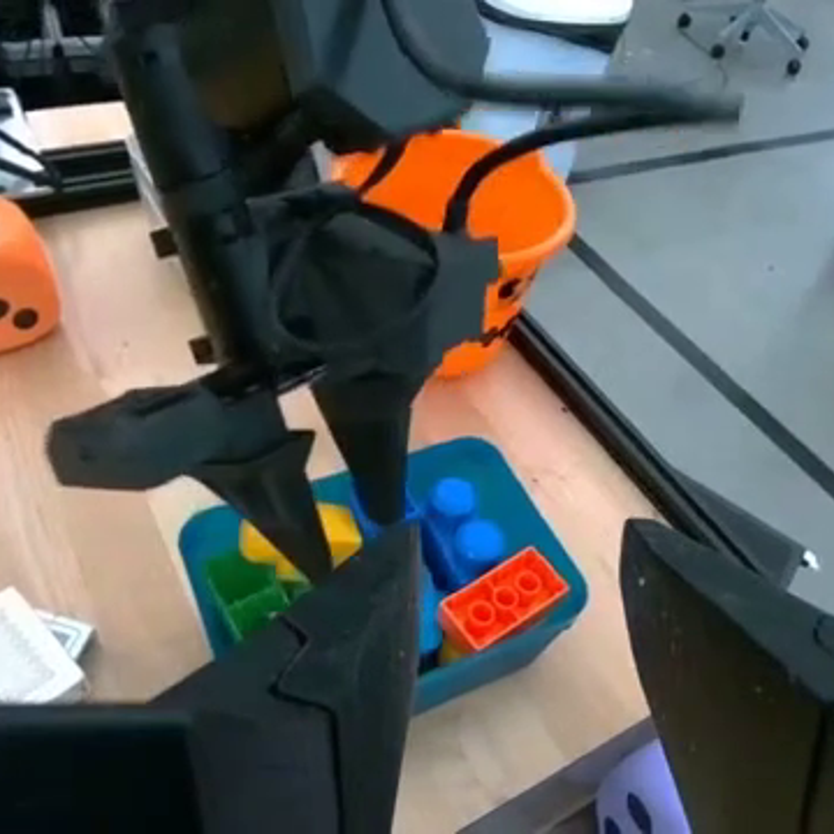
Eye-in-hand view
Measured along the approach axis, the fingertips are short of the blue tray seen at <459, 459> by 31.4 cm.
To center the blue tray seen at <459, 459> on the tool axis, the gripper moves 0.3 cm left and 12.2 cm down.
